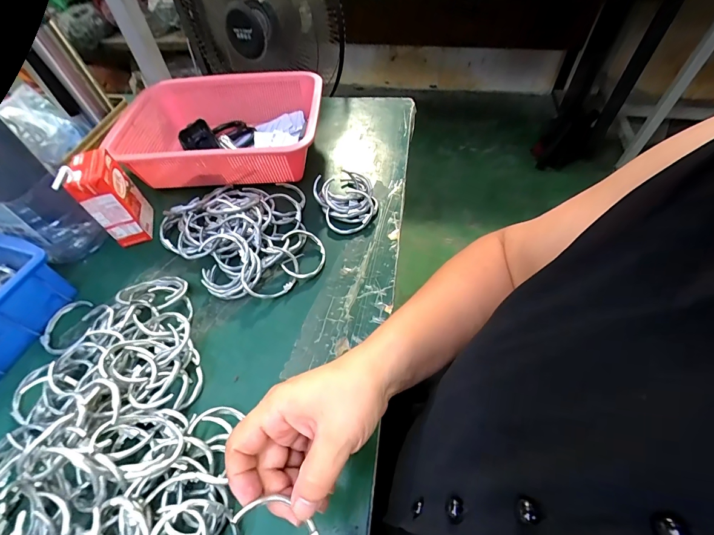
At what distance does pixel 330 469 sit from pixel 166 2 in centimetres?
177.1

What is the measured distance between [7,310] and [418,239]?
3.964 feet

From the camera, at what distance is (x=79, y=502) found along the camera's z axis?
0.277 meters

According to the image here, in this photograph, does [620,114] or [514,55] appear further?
[514,55]

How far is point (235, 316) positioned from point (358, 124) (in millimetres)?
393

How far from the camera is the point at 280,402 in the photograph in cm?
22.0

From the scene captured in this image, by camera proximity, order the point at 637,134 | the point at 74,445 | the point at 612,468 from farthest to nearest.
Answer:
the point at 637,134 → the point at 74,445 → the point at 612,468

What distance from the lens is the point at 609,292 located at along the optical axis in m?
0.177

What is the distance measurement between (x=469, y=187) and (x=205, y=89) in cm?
124.4

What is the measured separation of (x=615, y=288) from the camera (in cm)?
17.5

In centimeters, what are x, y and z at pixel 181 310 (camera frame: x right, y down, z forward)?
(-20.6, 5.1, 40.5)

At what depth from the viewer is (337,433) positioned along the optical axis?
8.14 inches

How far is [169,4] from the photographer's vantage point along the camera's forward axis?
1337mm

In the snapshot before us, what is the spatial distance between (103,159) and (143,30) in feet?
0.830

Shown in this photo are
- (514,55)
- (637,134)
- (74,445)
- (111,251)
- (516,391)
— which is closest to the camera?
(516,391)

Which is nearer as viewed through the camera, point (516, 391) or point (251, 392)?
point (516, 391)

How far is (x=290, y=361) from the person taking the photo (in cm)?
35.6

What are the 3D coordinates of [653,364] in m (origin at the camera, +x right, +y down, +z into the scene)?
(0.127, 0.041, 0.147)

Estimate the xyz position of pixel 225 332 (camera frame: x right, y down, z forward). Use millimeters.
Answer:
(-147, 73, 384)

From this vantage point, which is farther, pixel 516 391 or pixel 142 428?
pixel 142 428

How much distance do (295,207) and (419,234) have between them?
3.209 ft

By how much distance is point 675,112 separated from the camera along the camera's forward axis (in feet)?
5.192

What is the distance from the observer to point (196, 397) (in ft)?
1.111
